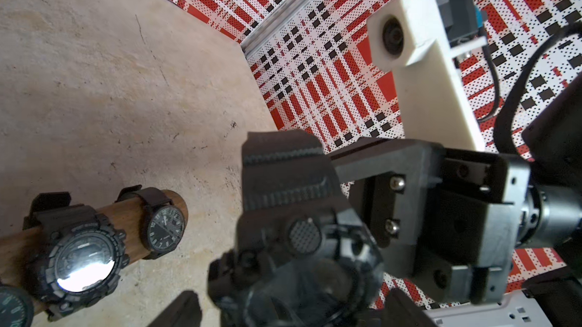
What depth does the camera see the black watch at (76, 265) at? Use cm. Roughly is fine. Return JSON.
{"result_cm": 16}
side-to-side offset of the black watch at (76, 265) from fingertips
Use cm. Roughly is fine. Return JSON. Use signs: + is right.
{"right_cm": -14}
What's the remaining forward stroke to the brown wooden stand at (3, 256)? Use cm. Roughly is fine. Return JSON.
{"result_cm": 4}
I need to line up with the brown wooden stand. How far sideways? Use cm. Roughly is fine. Return JSON. Use signs: + is right.
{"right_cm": -16}
